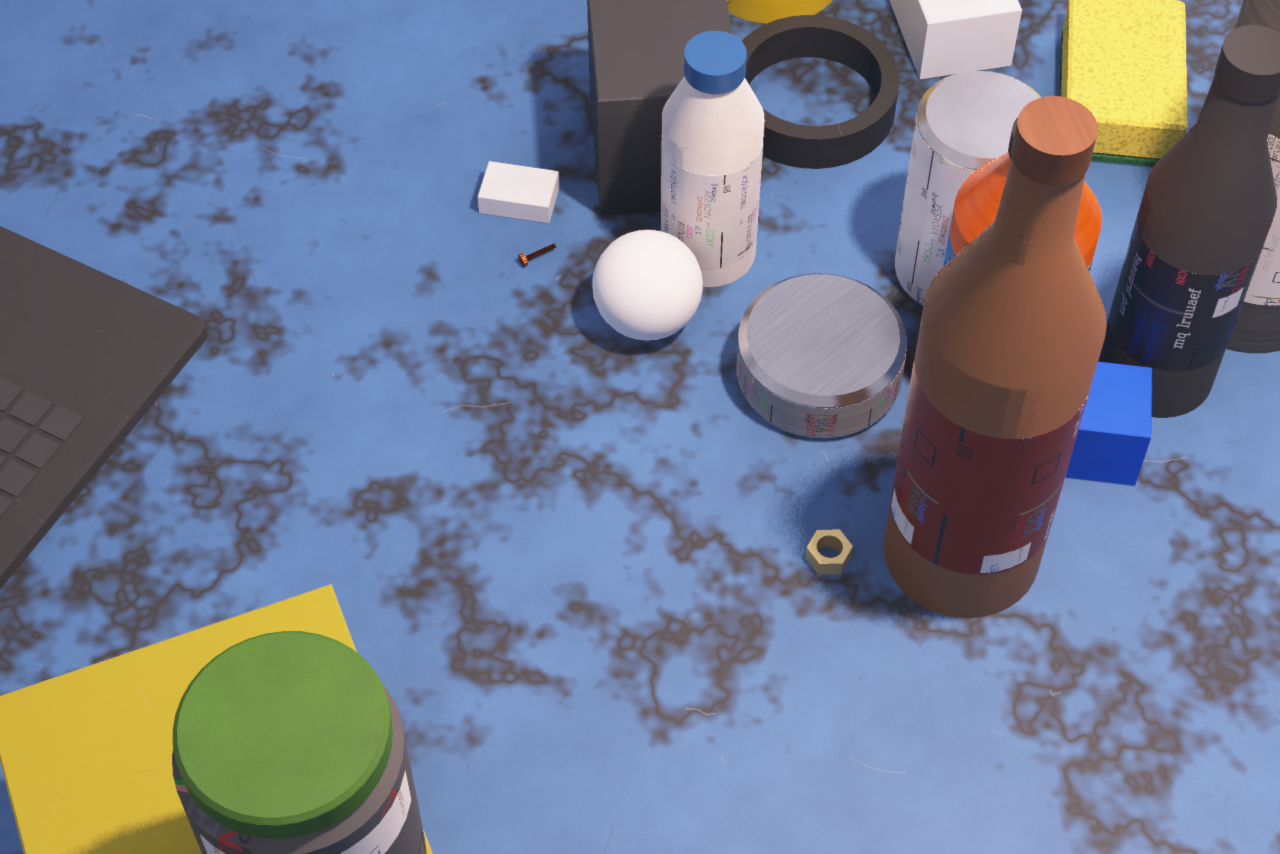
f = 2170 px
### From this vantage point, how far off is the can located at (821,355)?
108.3 cm

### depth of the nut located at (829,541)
105.6 cm

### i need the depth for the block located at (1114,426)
104.9 cm

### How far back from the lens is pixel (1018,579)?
102.0 cm

